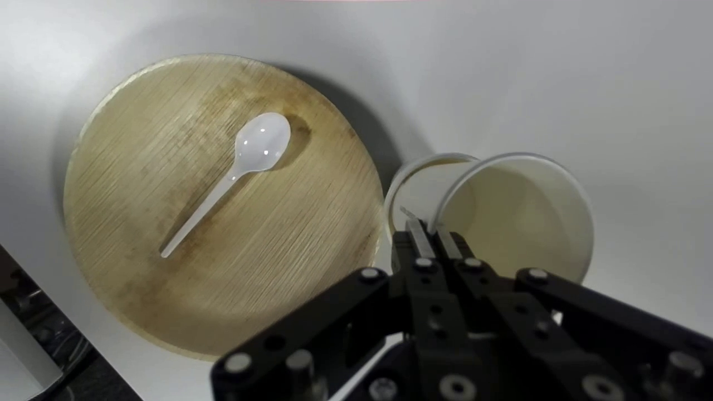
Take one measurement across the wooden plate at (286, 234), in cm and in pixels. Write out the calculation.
Real size ≈ 24.3 cm
Edge pixels: (82, 272), (341, 115)
Apparent size = √((341 - 82)² + (272 - 115)²) = 303 px
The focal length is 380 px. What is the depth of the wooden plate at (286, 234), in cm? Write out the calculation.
Depth = focal length × real size / apparent size = 380 × 24.3 / 303 = 30.5 cm
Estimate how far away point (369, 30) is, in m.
0.30
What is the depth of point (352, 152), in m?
0.29
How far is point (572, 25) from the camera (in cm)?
29.7
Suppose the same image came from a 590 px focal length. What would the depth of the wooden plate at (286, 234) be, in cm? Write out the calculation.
Depth = focal length × real size / apparent size = 590 × 24.3 / 303 = 47.3 cm
